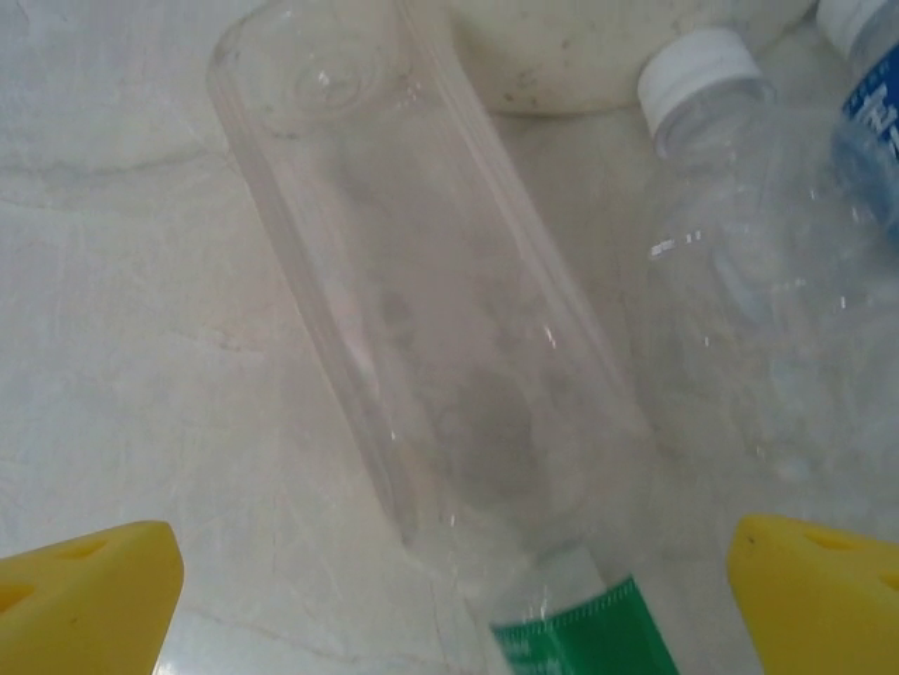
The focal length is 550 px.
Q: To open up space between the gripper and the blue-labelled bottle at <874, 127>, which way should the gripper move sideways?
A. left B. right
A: A.
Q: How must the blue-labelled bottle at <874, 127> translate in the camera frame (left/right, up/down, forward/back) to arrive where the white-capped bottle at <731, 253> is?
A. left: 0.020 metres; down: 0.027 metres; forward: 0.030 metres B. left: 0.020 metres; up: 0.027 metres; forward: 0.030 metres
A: A.
